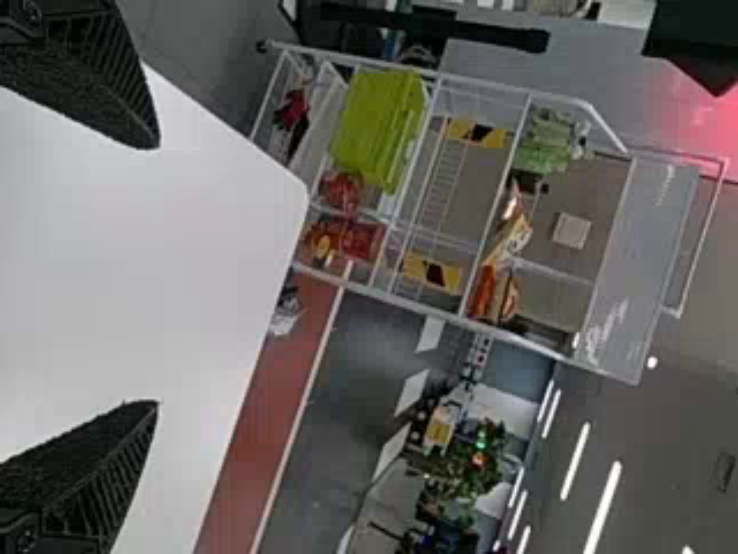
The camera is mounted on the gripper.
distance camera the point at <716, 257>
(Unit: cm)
191.0 centimetres
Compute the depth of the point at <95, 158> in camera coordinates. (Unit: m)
0.296 metres
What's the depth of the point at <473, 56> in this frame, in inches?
89.4 inches
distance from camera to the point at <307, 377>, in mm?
3129 millimetres
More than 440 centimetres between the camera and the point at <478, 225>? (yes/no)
no
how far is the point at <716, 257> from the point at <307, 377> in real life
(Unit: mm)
2209 millimetres
